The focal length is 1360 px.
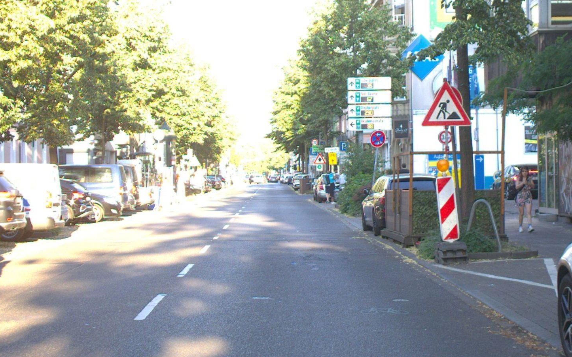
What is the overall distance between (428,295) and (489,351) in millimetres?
5296

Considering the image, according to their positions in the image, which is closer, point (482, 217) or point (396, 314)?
point (396, 314)

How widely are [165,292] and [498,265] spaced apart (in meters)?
6.43

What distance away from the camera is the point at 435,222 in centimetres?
2673

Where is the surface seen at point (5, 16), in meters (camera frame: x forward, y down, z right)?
(32.27, -3.83, -6.67)

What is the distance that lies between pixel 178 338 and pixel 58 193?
20.6 meters

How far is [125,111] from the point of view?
199 feet

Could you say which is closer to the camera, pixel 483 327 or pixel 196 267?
pixel 483 327

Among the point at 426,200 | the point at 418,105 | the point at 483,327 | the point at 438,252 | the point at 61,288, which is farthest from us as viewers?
the point at 418,105

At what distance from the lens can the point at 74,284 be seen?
18.8 m

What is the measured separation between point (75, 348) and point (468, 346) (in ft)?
11.3

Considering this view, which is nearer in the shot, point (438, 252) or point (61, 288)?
point (61, 288)

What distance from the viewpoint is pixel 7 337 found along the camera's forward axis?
12.8m

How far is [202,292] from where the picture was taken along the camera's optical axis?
56.0ft

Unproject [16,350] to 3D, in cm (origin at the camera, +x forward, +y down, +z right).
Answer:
(1166, 148, -232)

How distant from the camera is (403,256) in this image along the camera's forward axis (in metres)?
25.3

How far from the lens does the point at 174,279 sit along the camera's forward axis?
63.8 ft

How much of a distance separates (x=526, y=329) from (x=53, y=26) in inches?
845

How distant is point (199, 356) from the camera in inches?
433

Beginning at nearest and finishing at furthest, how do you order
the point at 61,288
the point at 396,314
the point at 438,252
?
the point at 396,314 → the point at 61,288 → the point at 438,252

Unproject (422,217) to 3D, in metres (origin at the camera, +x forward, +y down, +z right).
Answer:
(26.68, 0.76, 2.69)

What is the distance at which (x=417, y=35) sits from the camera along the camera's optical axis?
57.5 metres

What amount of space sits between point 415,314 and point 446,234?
9.50m
